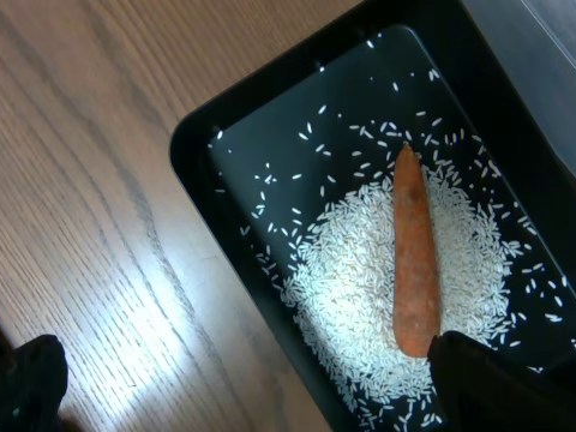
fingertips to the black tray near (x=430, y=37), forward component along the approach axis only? ~19.6 centimetres
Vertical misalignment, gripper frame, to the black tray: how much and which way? Up by 6.6 centimetres
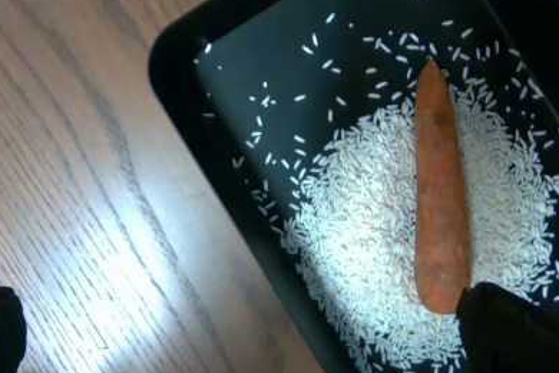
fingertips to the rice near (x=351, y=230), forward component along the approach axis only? ~14.1 centimetres
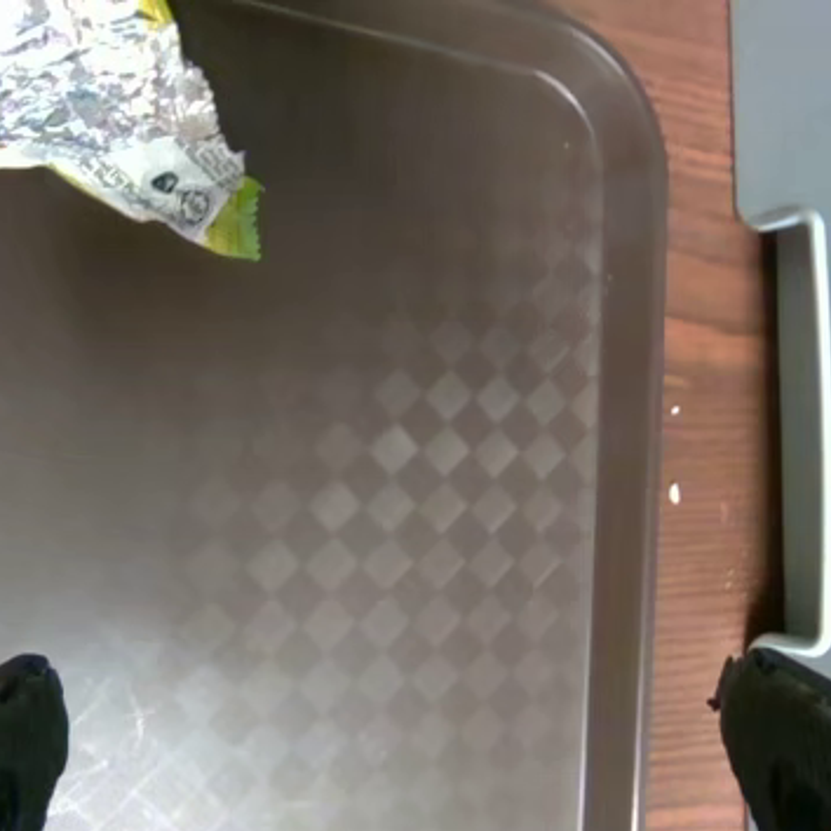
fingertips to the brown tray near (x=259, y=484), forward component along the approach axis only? ~12.0 centimetres
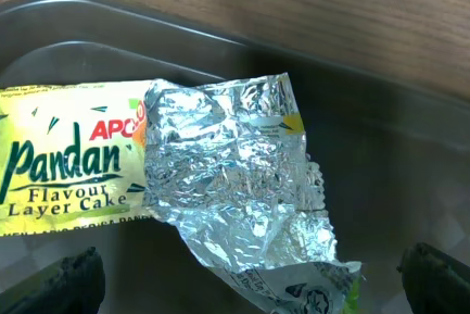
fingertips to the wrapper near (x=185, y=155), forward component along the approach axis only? ~5.0 centimetres
